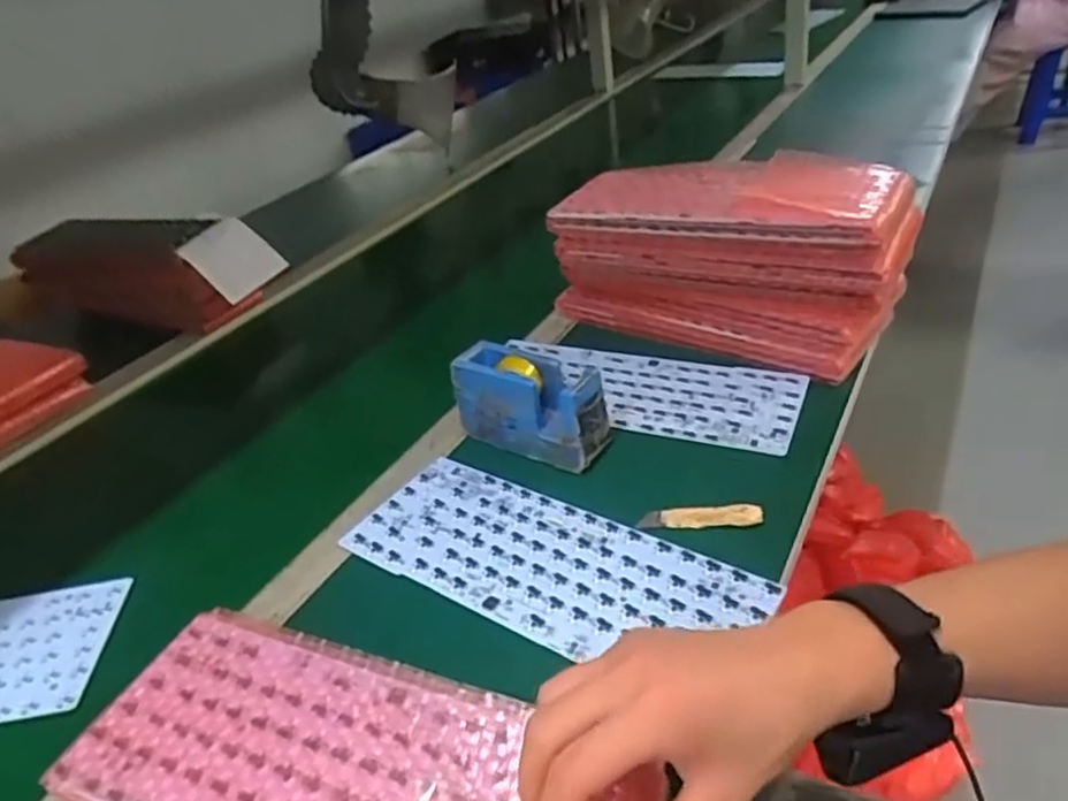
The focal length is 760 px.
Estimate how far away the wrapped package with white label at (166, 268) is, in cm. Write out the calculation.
Edges: (13, 265), (288, 263)
Actual span across the line of sight ~ 35.7 cm
Span in the image = sqrt((288 - 13)**2 + (265 - 263)**2) = 275 px
Depth = focal length * actual span / span in the image = 760 * 35.7 / 275 = 98.7 cm
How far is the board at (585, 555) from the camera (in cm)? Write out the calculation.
Edges: (392, 493), (740, 625)
Actual span across the line of sight ~ 27.1 cm
Span in the image = sqrt((740 - 392)**2 + (625 - 493)**2) = 372 px
Depth = focal length * actual span / span in the image = 760 * 27.1 / 372 = 55.4 cm
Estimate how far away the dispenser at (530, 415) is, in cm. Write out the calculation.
Edges: (452, 387), (611, 429)
Actual span across the line of sight ~ 14.1 cm
Span in the image = sqrt((611 - 452)**2 + (429 - 387)**2) = 164 px
Depth = focal length * actual span / span in the image = 760 * 14.1 / 164 = 65.3 cm
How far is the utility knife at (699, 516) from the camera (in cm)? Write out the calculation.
Edges: (639, 520), (763, 514)
Actual span across the line of sight ~ 9.3 cm
Span in the image = sqrt((763 - 639)**2 + (520 - 514)**2) = 124 px
Depth = focal length * actual span / span in the image = 760 * 9.3 / 124 = 57.0 cm
